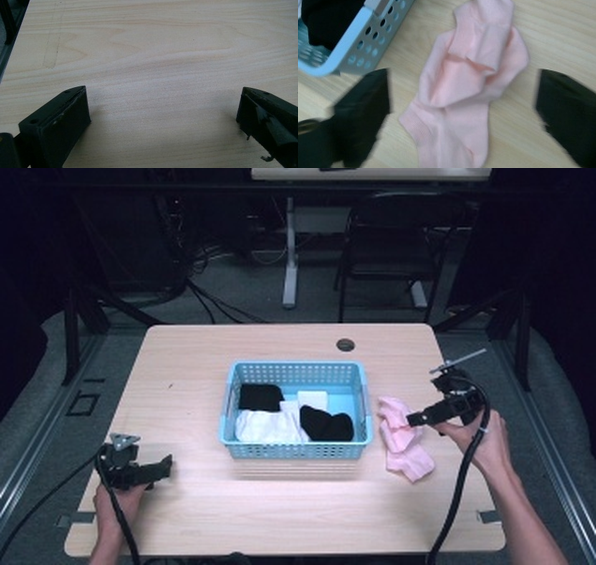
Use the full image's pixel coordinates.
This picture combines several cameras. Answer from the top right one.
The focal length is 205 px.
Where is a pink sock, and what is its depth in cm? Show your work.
Pixel: (468, 92)
Edges: (426, 62), (498, 96)
Apparent size = √((498 − 426)² + (96 − 62)²) = 80 px
True size ≈ 8.6 cm
Depth = focal length × true size / apparent size = 205 × 8.6 / 80 = 22.0 cm
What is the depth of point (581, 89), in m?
0.072
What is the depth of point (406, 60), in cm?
23.2
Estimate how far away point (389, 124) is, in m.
0.223
